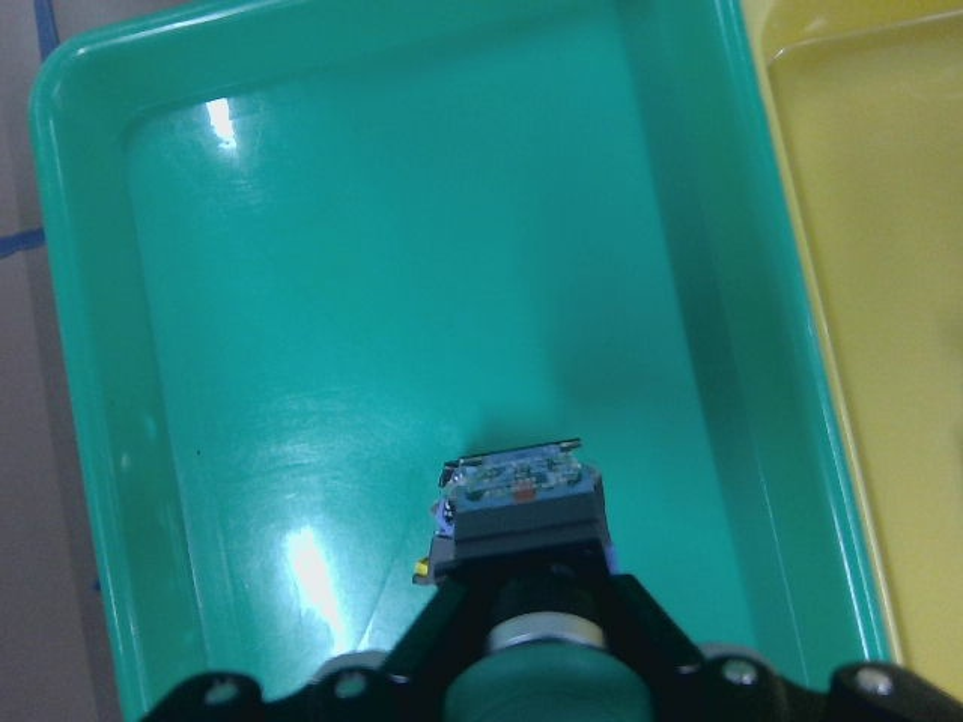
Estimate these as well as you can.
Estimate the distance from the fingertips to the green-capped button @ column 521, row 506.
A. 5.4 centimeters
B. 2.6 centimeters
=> B.
